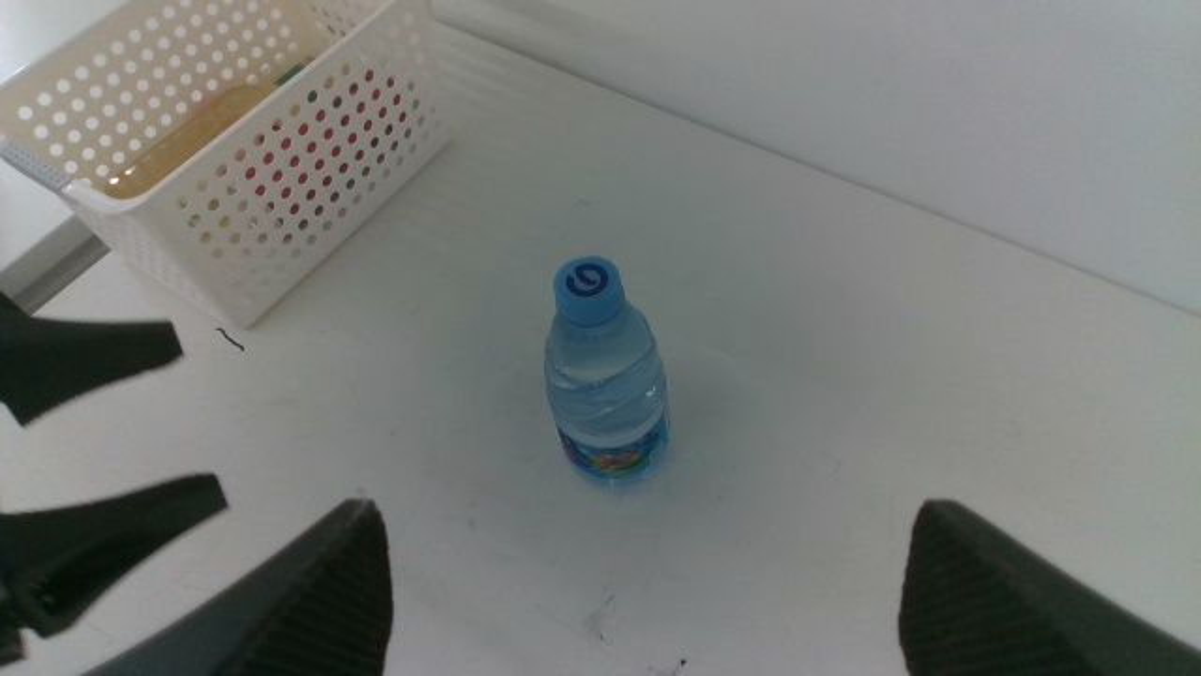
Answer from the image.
To fit around the bottle at [607, 376], the fingers should spread 5.9 centimeters.
The z-distance from the camera to the bottle at [607, 376] is 40.9 centimeters.
The estimated depth of the dustbin at [244, 149] from the camera is 51.1 centimeters.
